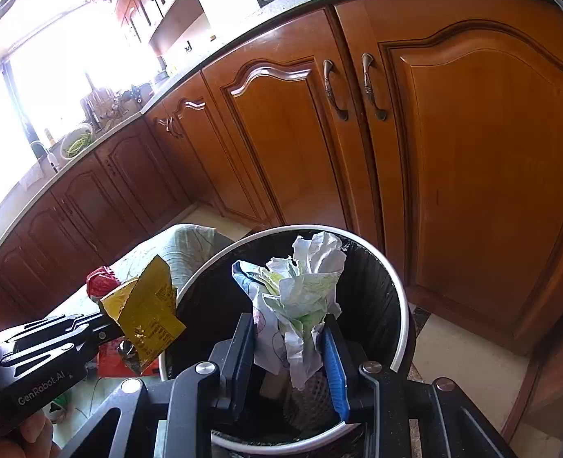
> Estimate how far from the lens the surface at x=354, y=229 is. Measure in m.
The surface at x=354, y=229 lies at roughly 0.586m from the camera.
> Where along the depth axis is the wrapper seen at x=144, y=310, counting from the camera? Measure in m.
The distance from the camera to the wrapper seen at x=144, y=310 is 0.116m.
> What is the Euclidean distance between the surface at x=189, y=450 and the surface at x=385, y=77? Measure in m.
A string stretched from the surface at x=189, y=450 to the surface at x=385, y=77 would measure 0.415m.
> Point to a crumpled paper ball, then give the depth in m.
x=300, y=298, 0.109m
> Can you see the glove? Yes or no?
No.
